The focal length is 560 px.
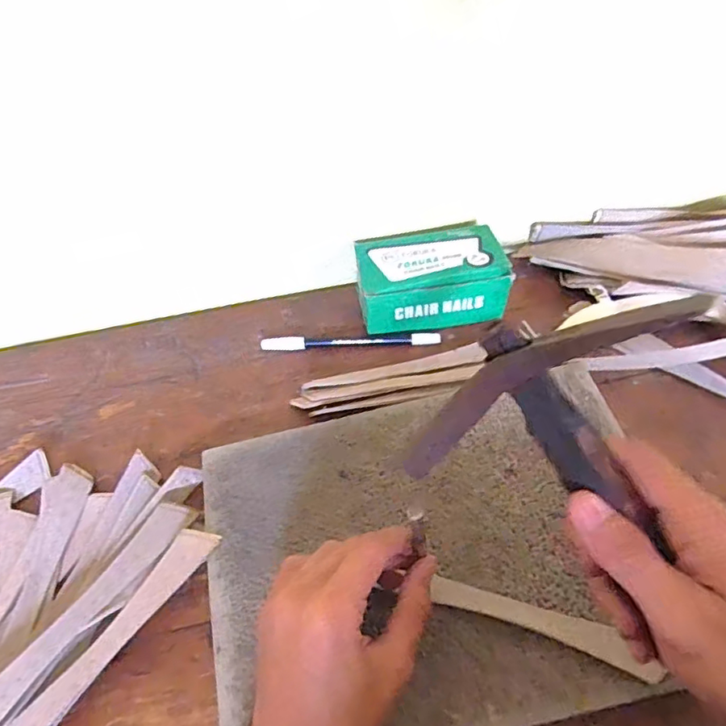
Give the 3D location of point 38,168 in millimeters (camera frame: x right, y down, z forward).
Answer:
(-548, -326, 965)

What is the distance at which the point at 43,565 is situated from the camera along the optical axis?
36.1 centimetres

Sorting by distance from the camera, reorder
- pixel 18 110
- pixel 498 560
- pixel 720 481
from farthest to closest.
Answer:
pixel 18 110, pixel 720 481, pixel 498 560

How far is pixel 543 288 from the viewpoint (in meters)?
0.50

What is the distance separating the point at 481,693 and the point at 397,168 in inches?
32.87

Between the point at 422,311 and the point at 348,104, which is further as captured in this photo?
the point at 348,104

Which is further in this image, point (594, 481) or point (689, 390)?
point (689, 390)

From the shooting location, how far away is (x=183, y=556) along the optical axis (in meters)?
0.35

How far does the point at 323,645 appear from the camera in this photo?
0.803 feet

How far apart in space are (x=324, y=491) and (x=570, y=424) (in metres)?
0.19

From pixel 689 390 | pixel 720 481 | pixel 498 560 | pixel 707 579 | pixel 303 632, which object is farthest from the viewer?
pixel 689 390

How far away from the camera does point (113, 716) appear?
311mm

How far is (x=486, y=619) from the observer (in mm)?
315

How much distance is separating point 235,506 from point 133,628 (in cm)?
9.3

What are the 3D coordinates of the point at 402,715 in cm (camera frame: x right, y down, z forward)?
(2.1, 18.8, 28.8)

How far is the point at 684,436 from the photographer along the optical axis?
1.322 ft

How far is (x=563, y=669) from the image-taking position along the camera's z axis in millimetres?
300

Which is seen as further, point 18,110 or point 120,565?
point 18,110

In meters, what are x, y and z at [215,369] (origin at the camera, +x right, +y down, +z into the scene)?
(-0.124, 0.006, 0.472)

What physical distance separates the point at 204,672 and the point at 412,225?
31.77 inches

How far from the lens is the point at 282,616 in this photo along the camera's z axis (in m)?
0.26

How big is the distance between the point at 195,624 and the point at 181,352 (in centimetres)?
23.3

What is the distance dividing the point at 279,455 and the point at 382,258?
0.614 ft
